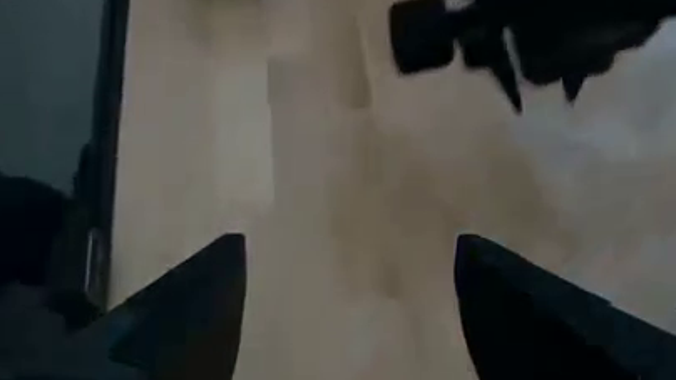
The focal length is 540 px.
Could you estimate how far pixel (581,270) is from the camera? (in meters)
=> 0.432 meters
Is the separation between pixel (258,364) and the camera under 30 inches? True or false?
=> true
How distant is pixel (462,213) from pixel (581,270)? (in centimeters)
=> 9.8 centimeters
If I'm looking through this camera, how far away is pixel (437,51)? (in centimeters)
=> 34.6 centimeters
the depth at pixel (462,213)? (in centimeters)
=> 43.5 centimeters
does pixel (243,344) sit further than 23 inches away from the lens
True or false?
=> false
